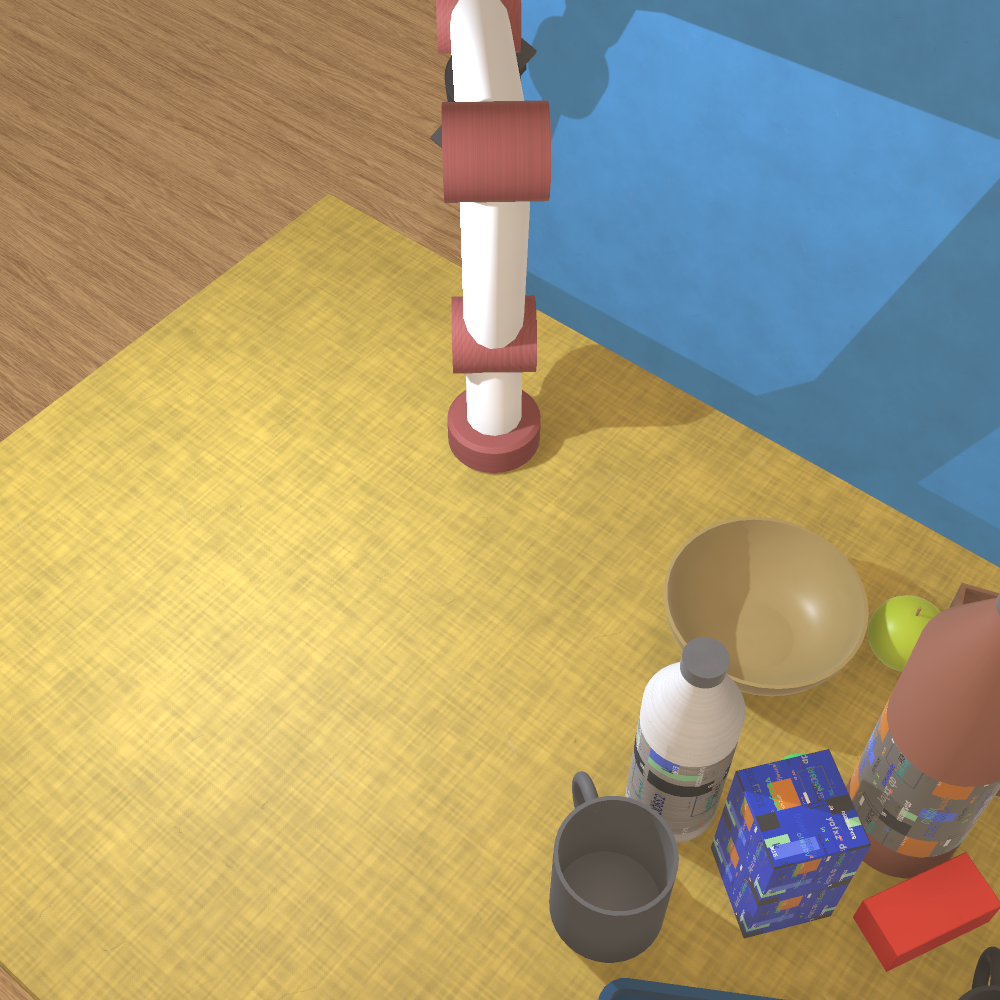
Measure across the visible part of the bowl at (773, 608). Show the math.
Physical size ~ 15.8 cm
Opposite edges: (683, 544), (848, 661)
Size in the image = sqrt((848 - 683)**2 + (661 - 544)**2) = 202 px
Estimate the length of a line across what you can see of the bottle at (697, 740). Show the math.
Physical size ~ 6.6 cm
Opposite edges: (638, 723), (734, 752)
Size in the image = sqrt((734 - 638)**2 + (752 - 723)**2) = 100 px
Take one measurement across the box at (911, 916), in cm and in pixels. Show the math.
Physical size ~ 9.2 cm
Opposite edges: (867, 939), (985, 881)
Size in the image = sqrt((985 - 867)**2 + (939 - 881)**2) = 131 px
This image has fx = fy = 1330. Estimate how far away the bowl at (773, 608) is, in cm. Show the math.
Distance = focal length * physical size / size in the image = 1330 * 15.8 / 202 = 104.0 cm
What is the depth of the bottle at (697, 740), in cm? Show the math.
Distance = focal length * physical size / size in the image = 1330 * 6.6 / 100 = 87.8 cm
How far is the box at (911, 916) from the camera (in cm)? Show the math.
Distance = focal length * physical size / size in the image = 1330 * 9.2 / 131 = 93.4 cm
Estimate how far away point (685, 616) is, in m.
1.08
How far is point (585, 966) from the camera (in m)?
0.93
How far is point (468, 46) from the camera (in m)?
0.98
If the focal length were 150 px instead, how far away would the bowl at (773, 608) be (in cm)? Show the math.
Distance = focal length * physical size / size in the image = 150 * 15.8 / 202 = 11.7 cm
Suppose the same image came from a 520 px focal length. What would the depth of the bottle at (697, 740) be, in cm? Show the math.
Distance = focal length * physical size / size in the image = 520 * 6.6 / 100 = 34.3 cm
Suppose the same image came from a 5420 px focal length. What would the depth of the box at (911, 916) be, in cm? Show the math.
Distance = focal length * physical size / size in the image = 5420 * 9.2 / 131 = 380.6 cm
